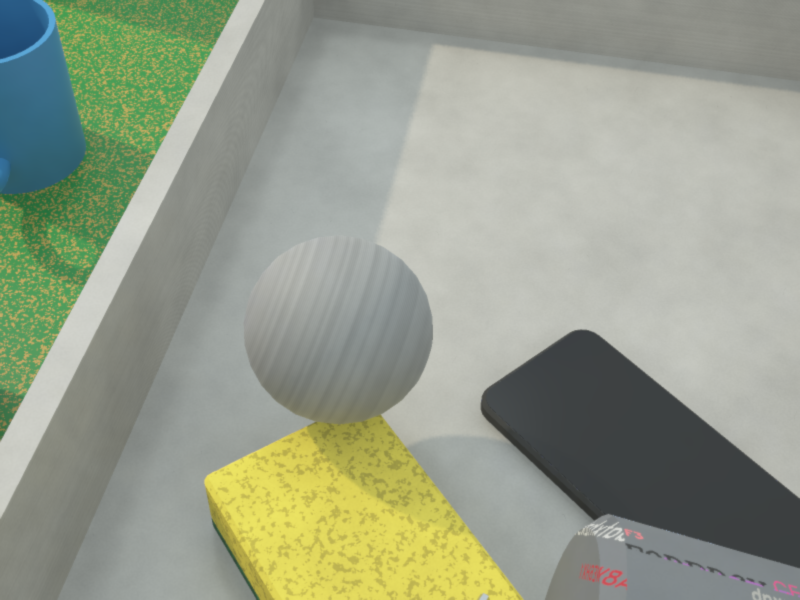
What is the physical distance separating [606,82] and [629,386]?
24.1cm

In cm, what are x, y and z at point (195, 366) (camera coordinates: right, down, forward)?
(-9.3, 3.0, 47.1)

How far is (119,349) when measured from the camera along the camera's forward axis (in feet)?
1.367

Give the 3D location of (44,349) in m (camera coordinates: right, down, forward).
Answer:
(-0.165, 0.023, 0.479)

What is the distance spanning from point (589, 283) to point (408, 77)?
0.627 ft

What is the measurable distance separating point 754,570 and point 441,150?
0.326 metres

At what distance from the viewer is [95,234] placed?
531 millimetres

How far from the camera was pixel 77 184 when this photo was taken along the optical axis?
556 millimetres

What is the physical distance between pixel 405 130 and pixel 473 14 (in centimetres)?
10.5

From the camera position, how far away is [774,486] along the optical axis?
428 millimetres

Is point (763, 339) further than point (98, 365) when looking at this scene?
Yes

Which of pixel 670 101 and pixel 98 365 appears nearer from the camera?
pixel 98 365

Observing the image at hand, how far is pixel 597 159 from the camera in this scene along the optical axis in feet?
1.901

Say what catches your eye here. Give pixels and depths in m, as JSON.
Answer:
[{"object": "ball", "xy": [338, 329], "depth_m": 0.363}]

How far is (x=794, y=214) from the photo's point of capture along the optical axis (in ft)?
1.816

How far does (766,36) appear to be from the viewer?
0.619m

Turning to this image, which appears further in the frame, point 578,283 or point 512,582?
point 578,283

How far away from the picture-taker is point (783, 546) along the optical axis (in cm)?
40.9
